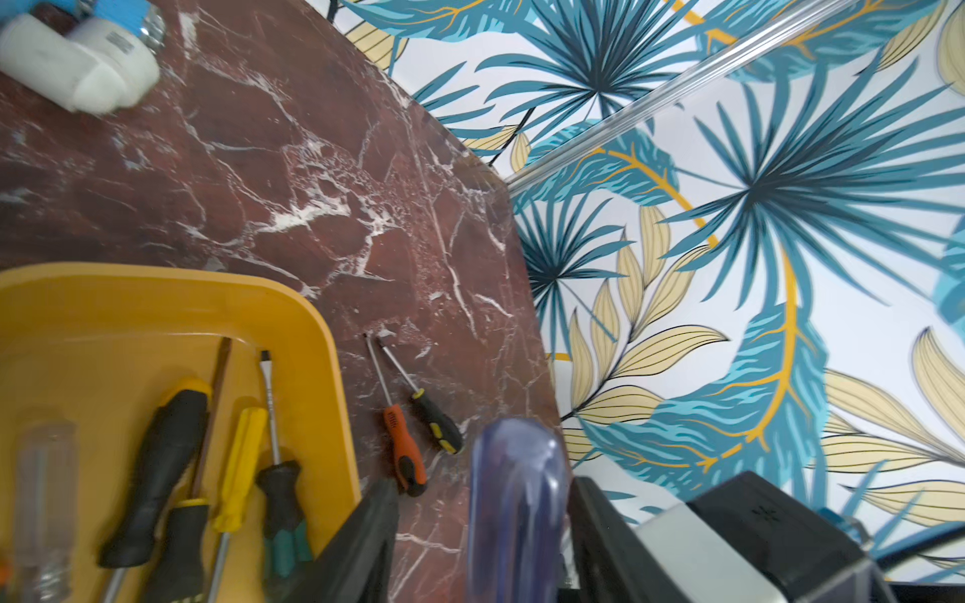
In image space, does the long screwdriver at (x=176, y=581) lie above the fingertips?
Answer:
No.
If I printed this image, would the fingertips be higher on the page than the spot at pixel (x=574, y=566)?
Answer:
Yes.
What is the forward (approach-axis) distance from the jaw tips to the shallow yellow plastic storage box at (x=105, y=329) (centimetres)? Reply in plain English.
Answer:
Ignoring sideways offset, the shallow yellow plastic storage box at (x=105, y=329) is ahead of the fingertips along the gripper's axis by 10.0 centimetres.
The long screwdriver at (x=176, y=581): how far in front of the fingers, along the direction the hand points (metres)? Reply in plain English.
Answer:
Along where the gripper points, the separation between its tips and the long screwdriver at (x=176, y=581) is 0.031 metres.
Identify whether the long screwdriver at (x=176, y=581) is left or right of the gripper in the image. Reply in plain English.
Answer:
The long screwdriver at (x=176, y=581) is positioned to the gripper's left.
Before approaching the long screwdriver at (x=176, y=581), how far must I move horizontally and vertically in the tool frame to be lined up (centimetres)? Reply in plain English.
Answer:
The sideways and vertical offset from the gripper's axis to the long screwdriver at (x=176, y=581) is 15.7 centimetres to the left and 11.0 centimetres down.
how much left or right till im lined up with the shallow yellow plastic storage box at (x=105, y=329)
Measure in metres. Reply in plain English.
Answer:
Relative to the jaws, the side-to-side position of the shallow yellow plastic storage box at (x=105, y=329) is 0.211 metres to the left.
